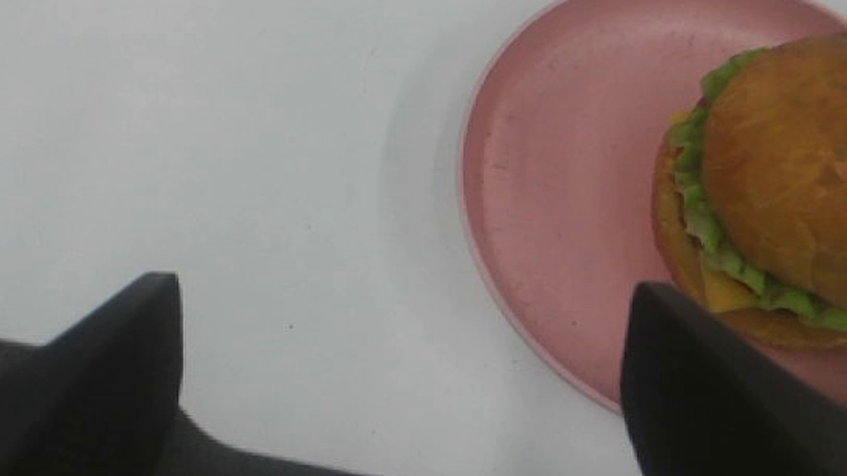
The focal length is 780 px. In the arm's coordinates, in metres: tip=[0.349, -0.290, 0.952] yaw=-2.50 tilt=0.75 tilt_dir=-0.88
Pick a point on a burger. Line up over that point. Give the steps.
Burger: at (800, 190)
Spot straight below the gripper: (418, 397)
Error right in the image ≈ 0.113 m
Error up in the image ≈ 0.053 m
Image right, in the arm's axes = (cos(yaw), sin(yaw)) = (cos(-2.50), sin(-2.50)) = (-0.801, -0.598)
Image up, in the arm's axes = (-sin(yaw), cos(yaw)) = (0.598, -0.801)
Move = error right × image right + error up × image up = 0.113 × (-0.801, -0.598) + 0.053 × (0.598, -0.801) = (-0.059, -0.110) m
Target = tip + move = (0.349, -0.290) + (-0.059, -0.110) = (0.290, -0.400) m
Length of the move = √((-0.059)² + (-0.110)²) = 0.125 m
Lined up before moving (within 0.02 m)? 0.125 ≥ 0.02, so no
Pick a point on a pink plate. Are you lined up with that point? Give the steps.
Pink plate: at (565, 176)
Spot straight below the gripper: (418, 397)
Error right in the image ≈ 0.063 m
Error up in the image ≈ 0.088 m
Image right, in the arm's axes = (cos(yaw), sin(yaw)) = (cos(-2.50), sin(-2.50)) = (-0.801, -0.598)
Image up, in the arm's axes = (-sin(yaw), cos(yaw)) = (0.598, -0.801)
Move = error right × image right + error up × image up = 0.063 × (-0.801, -0.598) + 0.088 × (0.598, -0.801) = (0.002, -0.108) m
Target = tip + move = (0.349, -0.290) + (0.002, -0.108) = (0.351, -0.398) m
Length of the move = √(0.002² + (-0.108)²) = 0.108 m
Lined up (within 0.02 m)? 0.108 ≥ 0.02, so no
